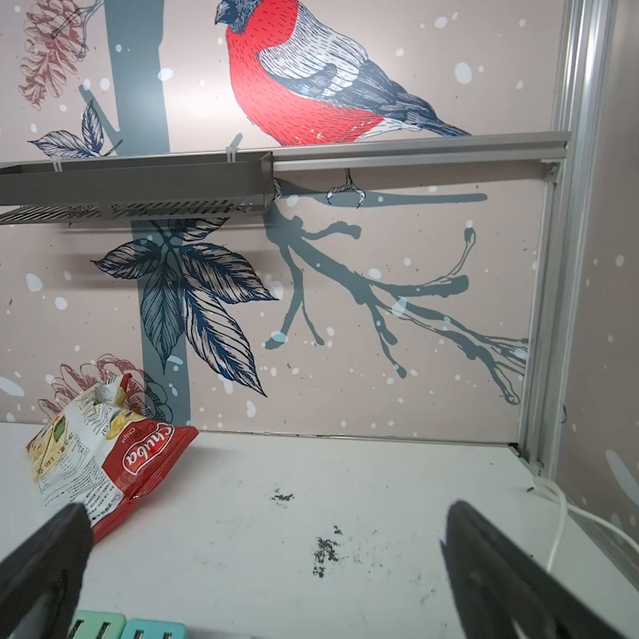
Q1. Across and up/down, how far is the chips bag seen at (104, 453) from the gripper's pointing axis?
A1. 199 millimetres left, 259 millimetres down

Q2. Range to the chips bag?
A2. approximately 445 millimetres

